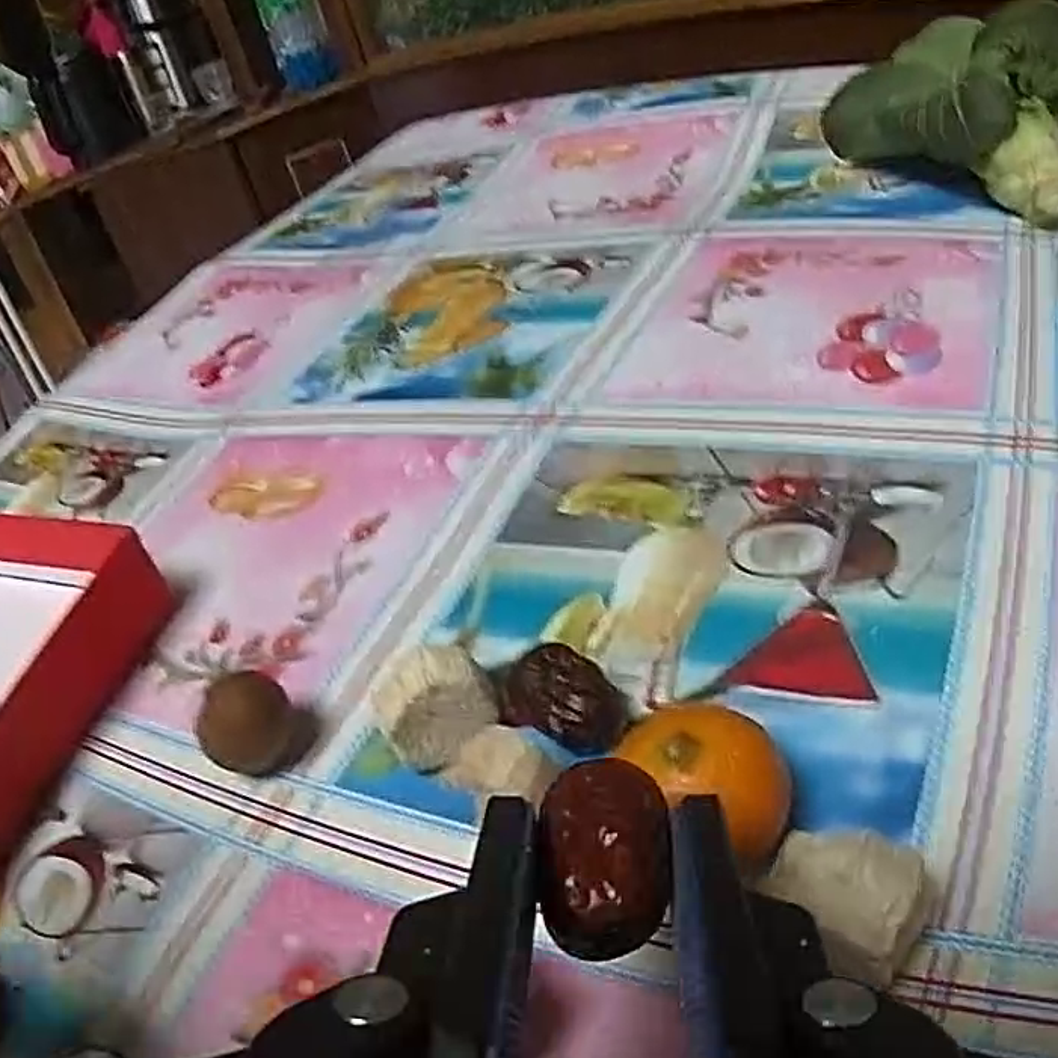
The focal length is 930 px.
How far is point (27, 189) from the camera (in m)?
1.57
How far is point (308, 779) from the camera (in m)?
0.20
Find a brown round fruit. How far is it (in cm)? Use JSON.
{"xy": [252, 725], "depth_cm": 19.7}
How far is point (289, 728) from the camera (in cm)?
20.3
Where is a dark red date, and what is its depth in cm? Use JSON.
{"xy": [599, 861], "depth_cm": 11.3}
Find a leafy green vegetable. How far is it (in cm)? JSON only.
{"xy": [984, 98], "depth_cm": 31.0}
